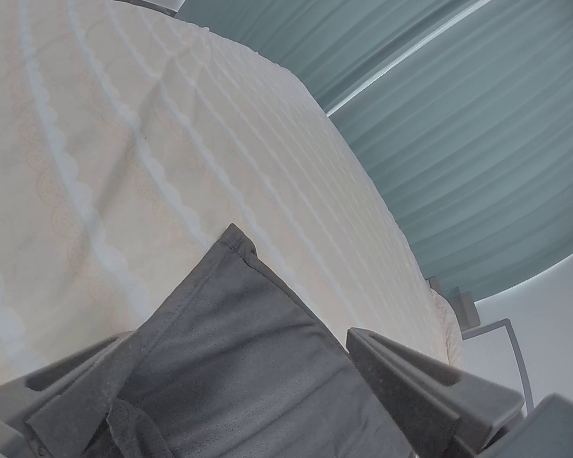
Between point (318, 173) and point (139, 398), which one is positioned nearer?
point (139, 398)

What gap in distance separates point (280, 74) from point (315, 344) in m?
0.946

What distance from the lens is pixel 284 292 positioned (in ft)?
0.750

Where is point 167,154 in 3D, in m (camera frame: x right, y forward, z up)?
(-0.116, 0.195, 0.075)

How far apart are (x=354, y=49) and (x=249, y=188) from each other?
1.429 metres

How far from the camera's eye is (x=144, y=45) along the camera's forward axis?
241 mm

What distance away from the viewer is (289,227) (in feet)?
1.017

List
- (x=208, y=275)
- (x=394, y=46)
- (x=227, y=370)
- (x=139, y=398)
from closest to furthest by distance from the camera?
(x=139, y=398)
(x=227, y=370)
(x=208, y=275)
(x=394, y=46)

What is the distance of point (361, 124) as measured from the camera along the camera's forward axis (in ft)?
4.364

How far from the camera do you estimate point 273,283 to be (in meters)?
0.222

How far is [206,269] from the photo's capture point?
0.571 feet

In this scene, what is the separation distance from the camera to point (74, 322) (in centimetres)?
8.7

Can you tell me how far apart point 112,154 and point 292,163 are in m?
0.326

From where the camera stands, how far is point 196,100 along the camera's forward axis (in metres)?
0.275

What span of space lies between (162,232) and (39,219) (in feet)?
0.299

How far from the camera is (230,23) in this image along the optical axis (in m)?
1.270

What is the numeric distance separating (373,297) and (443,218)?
4.261 feet

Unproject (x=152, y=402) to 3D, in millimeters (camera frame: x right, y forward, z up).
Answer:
(-74, 99, -106)

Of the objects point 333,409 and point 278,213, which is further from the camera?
point 278,213

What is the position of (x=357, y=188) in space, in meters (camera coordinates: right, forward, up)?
(0.248, 0.776, 0.137)

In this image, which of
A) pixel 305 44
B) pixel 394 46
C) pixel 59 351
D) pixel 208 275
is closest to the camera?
pixel 59 351

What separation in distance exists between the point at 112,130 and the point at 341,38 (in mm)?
1544
